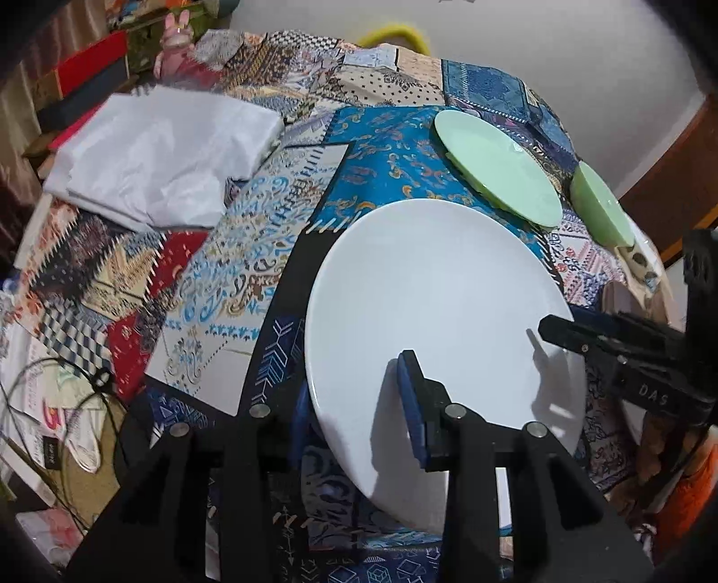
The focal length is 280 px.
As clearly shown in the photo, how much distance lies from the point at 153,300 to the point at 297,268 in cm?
18.5

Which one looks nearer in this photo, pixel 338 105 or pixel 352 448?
pixel 352 448

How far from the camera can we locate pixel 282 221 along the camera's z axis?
8.09 inches

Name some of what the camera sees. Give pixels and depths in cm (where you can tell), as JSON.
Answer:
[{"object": "pale green plate", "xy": [498, 166], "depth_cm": 27.3}, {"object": "large white plate", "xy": [440, 323], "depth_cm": 14.0}, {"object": "pale green bowl", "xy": [601, 206]}, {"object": "folded white cloth", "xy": [157, 153], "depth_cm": 31.6}]

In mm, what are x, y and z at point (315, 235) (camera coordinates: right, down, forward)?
(-29, -36, 178)

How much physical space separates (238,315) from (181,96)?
1.554ft

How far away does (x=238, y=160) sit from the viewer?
351 millimetres

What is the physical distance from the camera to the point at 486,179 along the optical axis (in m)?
0.244

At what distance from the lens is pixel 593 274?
0.696 ft

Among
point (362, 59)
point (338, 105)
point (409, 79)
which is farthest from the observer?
point (362, 59)

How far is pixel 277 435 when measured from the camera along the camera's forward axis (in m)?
0.071

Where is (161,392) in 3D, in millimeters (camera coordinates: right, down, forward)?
(-148, 76, 156)

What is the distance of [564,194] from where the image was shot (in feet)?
0.975

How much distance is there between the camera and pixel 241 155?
0.353 meters

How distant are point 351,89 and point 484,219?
1.273 feet

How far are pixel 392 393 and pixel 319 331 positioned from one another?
0.041 m

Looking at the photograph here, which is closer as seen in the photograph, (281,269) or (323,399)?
(323,399)

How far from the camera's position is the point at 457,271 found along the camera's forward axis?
0.513 feet
